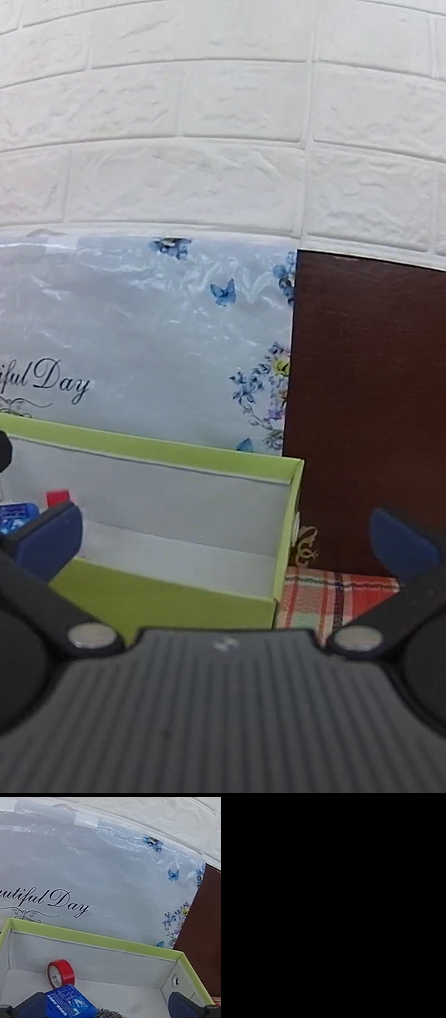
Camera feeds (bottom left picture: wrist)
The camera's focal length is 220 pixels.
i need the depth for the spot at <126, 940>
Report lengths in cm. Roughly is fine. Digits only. 33
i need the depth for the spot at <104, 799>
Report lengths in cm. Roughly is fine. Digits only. 28
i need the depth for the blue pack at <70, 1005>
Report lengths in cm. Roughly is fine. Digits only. 22
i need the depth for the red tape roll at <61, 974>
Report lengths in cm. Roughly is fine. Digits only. 29
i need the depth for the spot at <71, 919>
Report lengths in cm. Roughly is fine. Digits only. 30
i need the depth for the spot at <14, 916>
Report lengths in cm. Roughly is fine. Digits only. 29
